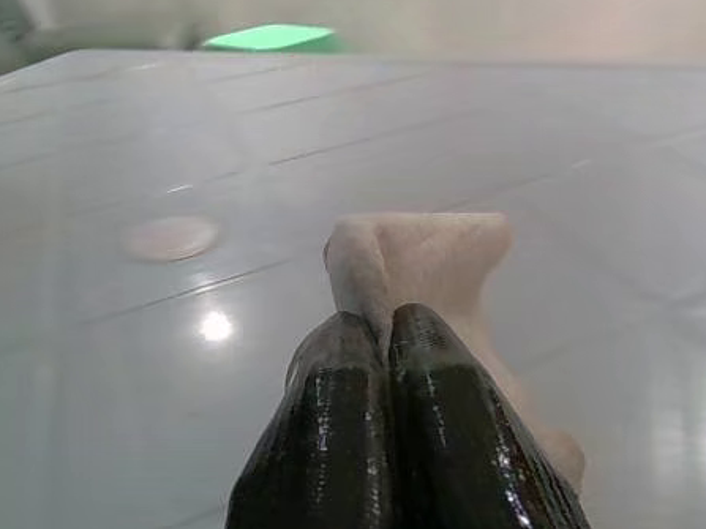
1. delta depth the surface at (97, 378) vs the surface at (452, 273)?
Approximately 9.2 cm.
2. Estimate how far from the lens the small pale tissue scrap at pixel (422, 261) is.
Approximately 11.7 cm.
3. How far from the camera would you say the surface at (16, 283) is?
Approximately 28.1 cm.
